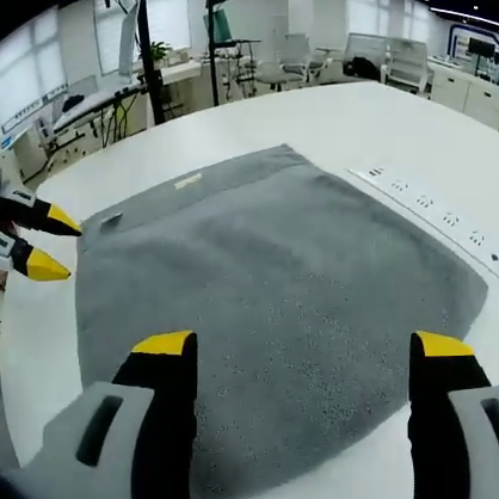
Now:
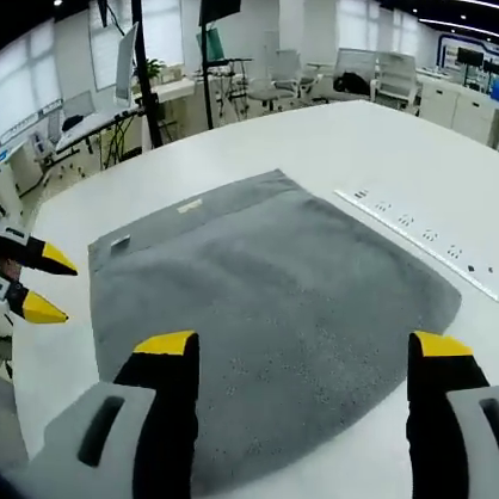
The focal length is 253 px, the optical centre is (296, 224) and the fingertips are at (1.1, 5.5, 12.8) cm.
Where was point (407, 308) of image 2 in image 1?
[429, 299]
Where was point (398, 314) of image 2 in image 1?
[418, 306]
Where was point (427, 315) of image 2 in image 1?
[453, 306]
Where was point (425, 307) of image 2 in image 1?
[450, 296]
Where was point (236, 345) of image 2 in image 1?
[231, 338]
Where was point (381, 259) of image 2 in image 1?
[400, 242]
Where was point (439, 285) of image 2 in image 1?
[465, 274]
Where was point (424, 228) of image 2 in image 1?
[444, 211]
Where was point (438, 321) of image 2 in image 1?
[463, 312]
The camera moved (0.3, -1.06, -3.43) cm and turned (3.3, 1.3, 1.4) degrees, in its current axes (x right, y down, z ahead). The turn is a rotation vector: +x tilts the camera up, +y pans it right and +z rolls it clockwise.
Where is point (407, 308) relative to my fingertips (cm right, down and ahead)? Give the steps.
Match in image 1: (429, 299)
Lens distortion: too large to triangulate
Depth by eye ≈ 22.6 cm
Right of the camera ≈ 11.1 cm
Down from the camera ≈ 8.4 cm
Offset = (right, down, depth) − fingertips = (11.1, 8.4, 22.6) − (1.1, 5.5, 12.8) = (10.0, 2.9, 9.8) cm
If I closed now, would that point be between the fingertips? no
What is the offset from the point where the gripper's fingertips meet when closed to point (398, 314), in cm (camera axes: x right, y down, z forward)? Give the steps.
Match in image 1: (418, 306)
Lens distortion: too large to triangulate
Depth by eye ≈ 22.2 cm
Right of the camera ≈ 9.9 cm
Down from the camera ≈ 8.8 cm
Offset = (right, down, depth) − fingertips = (9.9, 8.8, 22.2) − (1.1, 5.5, 12.8) = (8.8, 3.3, 9.4) cm
If I closed now, would that point be between the fingertips? no
